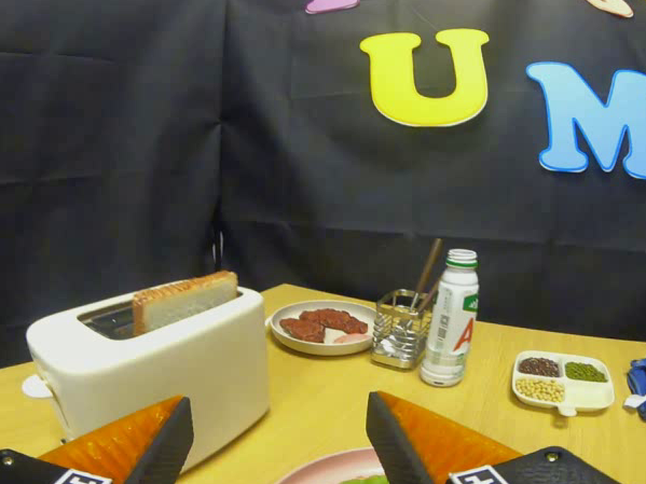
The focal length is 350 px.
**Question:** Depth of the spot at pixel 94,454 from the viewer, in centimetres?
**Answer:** Around 7.2 centimetres.

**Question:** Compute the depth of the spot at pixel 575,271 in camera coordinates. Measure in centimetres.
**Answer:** Around 56.3 centimetres.

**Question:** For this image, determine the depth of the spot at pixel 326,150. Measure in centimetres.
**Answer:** Around 79.4 centimetres.

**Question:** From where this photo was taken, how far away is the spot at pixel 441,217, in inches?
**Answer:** Around 27.4 inches.

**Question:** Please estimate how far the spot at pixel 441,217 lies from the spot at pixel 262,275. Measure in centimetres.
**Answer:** Around 50.4 centimetres.

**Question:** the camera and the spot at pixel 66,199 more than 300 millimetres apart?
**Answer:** Yes.

